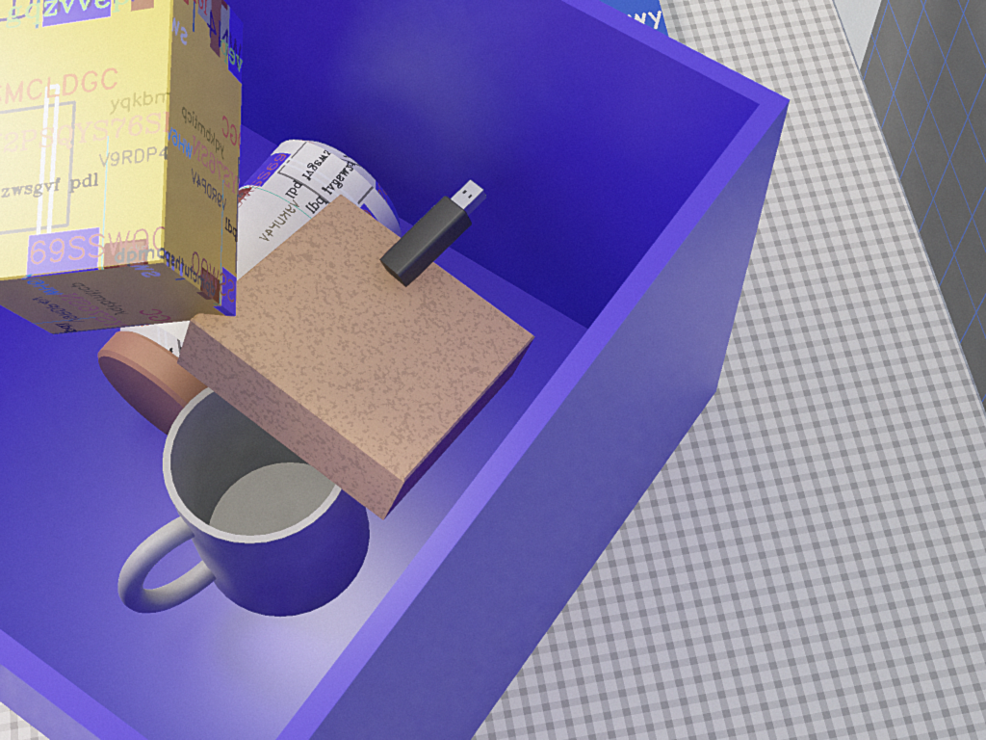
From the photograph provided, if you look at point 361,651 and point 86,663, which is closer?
point 361,651

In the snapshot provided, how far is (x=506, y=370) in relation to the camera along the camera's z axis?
2.069ft

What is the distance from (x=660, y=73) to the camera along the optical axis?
54.8cm

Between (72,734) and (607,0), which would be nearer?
(72,734)

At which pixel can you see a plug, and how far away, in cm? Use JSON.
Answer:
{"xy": [432, 234], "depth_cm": 62.2}

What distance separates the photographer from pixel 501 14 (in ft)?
1.901

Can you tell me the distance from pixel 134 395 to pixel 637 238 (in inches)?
9.20

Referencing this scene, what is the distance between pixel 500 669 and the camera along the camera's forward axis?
62.1 cm

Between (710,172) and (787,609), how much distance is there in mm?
239

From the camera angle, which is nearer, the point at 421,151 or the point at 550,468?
the point at 550,468

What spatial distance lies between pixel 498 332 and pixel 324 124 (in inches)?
6.60

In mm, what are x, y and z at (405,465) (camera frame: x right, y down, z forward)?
(-33, 36, 578)

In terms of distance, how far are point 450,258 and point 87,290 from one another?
23.4cm

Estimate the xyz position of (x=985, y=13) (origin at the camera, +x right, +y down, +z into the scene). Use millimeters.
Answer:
(317, -230, 994)

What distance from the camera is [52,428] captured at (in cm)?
71.5

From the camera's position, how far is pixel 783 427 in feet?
2.342

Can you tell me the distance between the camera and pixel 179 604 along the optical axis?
0.674 metres

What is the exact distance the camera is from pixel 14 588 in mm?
679
